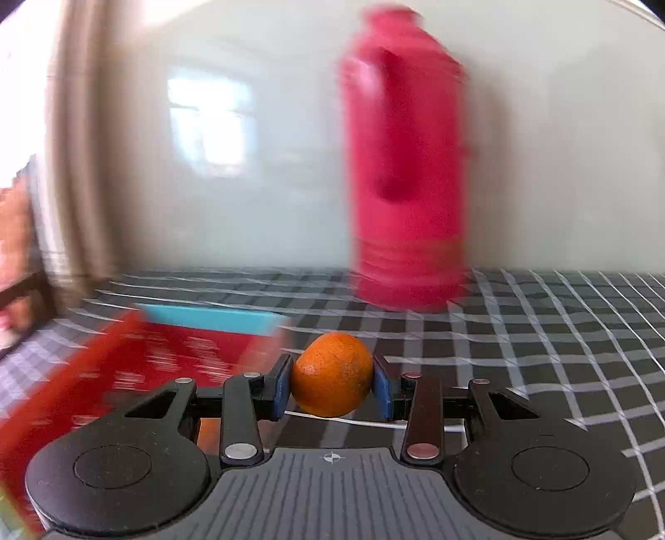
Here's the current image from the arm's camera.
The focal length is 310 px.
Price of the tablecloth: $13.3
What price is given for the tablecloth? The tablecloth's price is given as $13.3.
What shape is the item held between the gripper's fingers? It is round, like a ball.
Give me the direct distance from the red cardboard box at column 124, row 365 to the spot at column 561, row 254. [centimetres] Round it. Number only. 60
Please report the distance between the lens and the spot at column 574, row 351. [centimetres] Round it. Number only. 22
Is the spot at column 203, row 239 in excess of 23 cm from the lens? yes
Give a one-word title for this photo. Grasping
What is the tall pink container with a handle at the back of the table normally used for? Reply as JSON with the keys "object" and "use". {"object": "tall pink jug or flask", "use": "holding and pouring drinks"}
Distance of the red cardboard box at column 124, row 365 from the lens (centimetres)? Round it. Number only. 24
